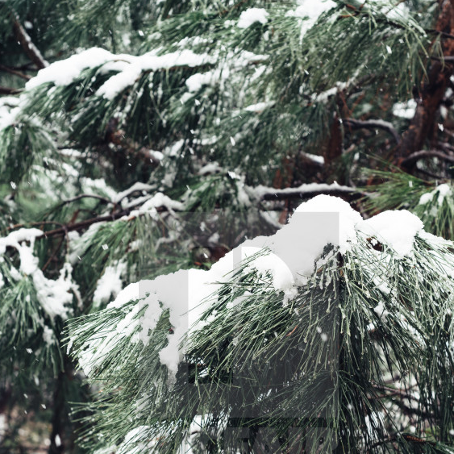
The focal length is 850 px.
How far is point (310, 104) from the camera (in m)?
1.192
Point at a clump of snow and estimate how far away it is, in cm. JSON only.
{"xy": [264, 260], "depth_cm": 70.7}
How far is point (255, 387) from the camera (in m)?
0.754
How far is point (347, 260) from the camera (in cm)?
69.3
